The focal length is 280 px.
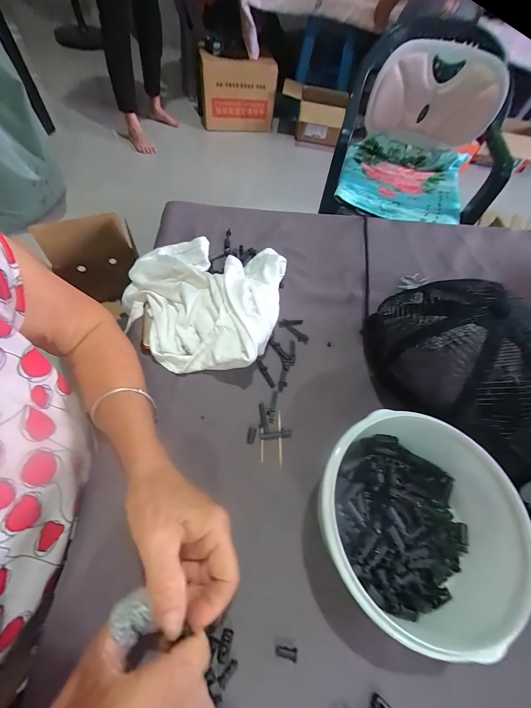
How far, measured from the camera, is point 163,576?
180mm

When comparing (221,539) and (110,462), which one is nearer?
(221,539)

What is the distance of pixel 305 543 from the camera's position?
265 millimetres

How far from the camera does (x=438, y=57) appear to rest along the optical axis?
657mm

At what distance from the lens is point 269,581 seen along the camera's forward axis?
0.25 m

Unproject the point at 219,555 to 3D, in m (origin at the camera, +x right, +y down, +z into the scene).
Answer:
(-0.034, 0.147, 0.204)

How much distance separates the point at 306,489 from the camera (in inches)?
11.19

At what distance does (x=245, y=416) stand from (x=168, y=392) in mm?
93

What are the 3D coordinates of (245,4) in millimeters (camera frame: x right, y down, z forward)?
(-95, -1640, 1316)

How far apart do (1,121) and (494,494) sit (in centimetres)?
139.5

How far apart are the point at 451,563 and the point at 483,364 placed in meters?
0.19

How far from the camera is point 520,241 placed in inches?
20.02

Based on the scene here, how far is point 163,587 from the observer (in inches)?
6.97

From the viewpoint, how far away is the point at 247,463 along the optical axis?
29.7 cm

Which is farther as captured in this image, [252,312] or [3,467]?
[252,312]

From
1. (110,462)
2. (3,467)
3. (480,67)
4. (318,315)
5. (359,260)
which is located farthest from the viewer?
(480,67)

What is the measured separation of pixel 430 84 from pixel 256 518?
1.03 meters

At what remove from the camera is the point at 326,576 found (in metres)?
0.25

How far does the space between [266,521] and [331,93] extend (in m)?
1.97

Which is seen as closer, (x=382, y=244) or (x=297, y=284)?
(x=297, y=284)

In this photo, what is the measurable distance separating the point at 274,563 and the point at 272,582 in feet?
0.04

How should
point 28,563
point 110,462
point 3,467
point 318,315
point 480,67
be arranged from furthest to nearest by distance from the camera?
point 480,67
point 318,315
point 110,462
point 28,563
point 3,467

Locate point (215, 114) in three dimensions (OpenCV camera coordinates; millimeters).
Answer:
(-271, -1305, 1528)
